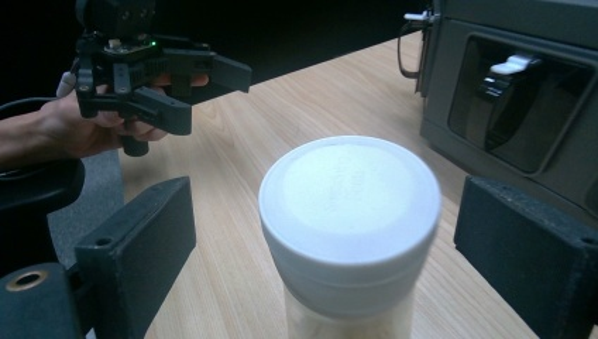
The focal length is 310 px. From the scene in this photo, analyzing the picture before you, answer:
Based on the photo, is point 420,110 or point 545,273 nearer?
point 545,273

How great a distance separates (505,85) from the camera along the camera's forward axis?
206 millimetres

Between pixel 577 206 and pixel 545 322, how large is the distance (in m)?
0.203

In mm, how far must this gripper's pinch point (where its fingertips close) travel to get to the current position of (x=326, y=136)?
266

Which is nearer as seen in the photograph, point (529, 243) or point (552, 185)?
point (529, 243)

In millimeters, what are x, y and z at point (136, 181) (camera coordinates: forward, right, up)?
(353, -188, -14)

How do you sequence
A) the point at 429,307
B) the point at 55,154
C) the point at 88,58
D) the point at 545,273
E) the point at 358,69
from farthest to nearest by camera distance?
1. the point at 358,69
2. the point at 55,154
3. the point at 88,58
4. the point at 429,307
5. the point at 545,273

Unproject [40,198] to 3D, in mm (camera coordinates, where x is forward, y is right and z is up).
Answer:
(335, -285, -32)

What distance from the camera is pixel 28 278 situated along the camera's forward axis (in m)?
0.056

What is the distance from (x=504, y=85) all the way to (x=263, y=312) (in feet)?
0.738

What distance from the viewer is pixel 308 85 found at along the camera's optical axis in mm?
504

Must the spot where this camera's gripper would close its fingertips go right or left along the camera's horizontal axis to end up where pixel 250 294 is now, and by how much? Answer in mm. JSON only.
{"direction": "left", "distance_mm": 44}

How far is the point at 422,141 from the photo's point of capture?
33.5cm

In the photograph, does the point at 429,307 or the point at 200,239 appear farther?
the point at 200,239

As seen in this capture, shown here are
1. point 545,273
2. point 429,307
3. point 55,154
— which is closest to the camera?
point 545,273

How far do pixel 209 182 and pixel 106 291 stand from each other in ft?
0.909

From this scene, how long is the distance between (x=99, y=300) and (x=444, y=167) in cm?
29.9

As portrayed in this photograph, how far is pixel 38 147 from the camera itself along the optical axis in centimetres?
33.9

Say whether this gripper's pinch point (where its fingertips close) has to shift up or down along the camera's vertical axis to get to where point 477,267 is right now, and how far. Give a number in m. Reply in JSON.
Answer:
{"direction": "down", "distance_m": 0.022}

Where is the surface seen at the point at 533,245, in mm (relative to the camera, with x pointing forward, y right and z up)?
(71, 55, -18)

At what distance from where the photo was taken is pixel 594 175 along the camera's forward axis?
0.657ft

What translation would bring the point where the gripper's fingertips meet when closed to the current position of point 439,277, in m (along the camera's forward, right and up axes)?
(0.098, 0.088, -0.068)

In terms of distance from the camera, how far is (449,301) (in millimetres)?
197

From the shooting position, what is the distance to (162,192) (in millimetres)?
83

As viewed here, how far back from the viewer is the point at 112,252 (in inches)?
2.37

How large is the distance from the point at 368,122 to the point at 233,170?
176 mm

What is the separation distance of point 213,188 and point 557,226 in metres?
0.296
